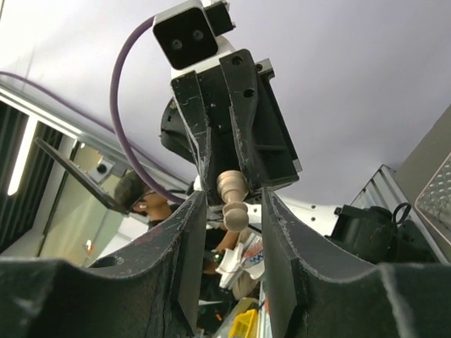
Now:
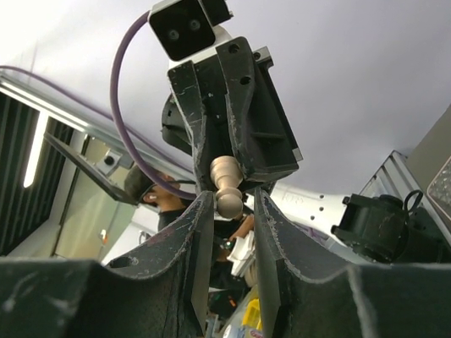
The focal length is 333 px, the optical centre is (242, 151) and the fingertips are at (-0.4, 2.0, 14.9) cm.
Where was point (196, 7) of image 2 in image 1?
[200, 17]
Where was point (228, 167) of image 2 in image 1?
[235, 181]
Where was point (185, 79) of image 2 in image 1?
[189, 89]
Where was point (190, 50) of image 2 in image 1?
[193, 59]
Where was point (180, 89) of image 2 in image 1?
[184, 100]
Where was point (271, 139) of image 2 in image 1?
[273, 151]
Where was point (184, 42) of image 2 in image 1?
[186, 52]
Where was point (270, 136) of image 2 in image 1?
[272, 148]
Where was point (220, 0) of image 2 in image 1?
[223, 11]
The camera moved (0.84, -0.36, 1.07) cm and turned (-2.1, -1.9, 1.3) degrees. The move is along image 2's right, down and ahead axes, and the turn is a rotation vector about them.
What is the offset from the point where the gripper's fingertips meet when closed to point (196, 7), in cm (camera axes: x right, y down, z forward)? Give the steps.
Match in image 1: (200, 17)
Lens distortion: small, but the point shifts too little to triangulate reliably
Depth by eye ≈ 24.5 cm
Right of the camera = (x - centre x) * depth / focal length = (196 - 242) * 24.5 / 333 = -3.4 cm
Down from the camera = (y - centre y) * depth / focal length = (7 - 151) * 24.5 / 333 = -10.6 cm
Offset = (right, down, depth) - fingertips = (-3.4, -10.6, 24.5) - (-0.4, 2.0, 14.9) = (-3.0, -12.6, 9.6) cm
Is that point where the fingertips would close? no
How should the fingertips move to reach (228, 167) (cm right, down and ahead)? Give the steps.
Match in image 1: (235, 181)
Lens distortion: small
Corrected for the turn = (235, 181) rotated by (2.1, 1.9, -1.3) degrees = (247, 169)
Parallax in x = 247 - 228 = 19 px
Pixels from centre = 247 - 242 = 5 px
Depth = (focal length * move right - pixels from centre * move ahead) / parallax = (333 * 0.84 - 5 * 1.07) / 19 = (279.72 - 5.35) / 19 = 274.37 / 19 = 14.4 cm
Right of the camera = (x - centre x) * depth / focal length = (228 - 242) * 14.4 / 333 = -0.6 cm
Down from the camera = (y - centre y) * depth / focal length = (167 - 151) * 14.4 / 333 = 0.7 cm
Offset = (right, down, depth) - fingertips = (-0.6, 0.7, 14.4) - (-0.4, 2.0, 14.9) = (-0.2, -1.3, -0.5) cm
Is that point where the fingertips would close? maybe
